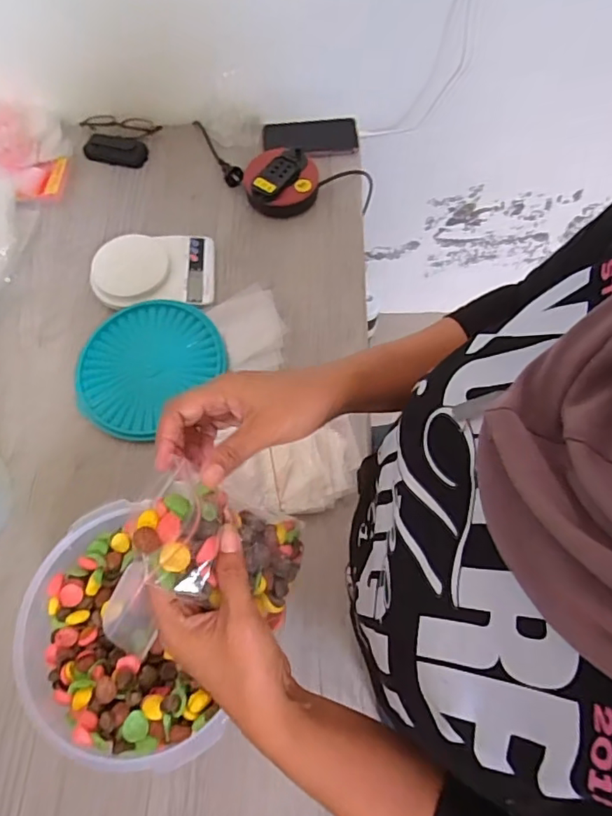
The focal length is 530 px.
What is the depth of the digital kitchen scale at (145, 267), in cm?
80.9
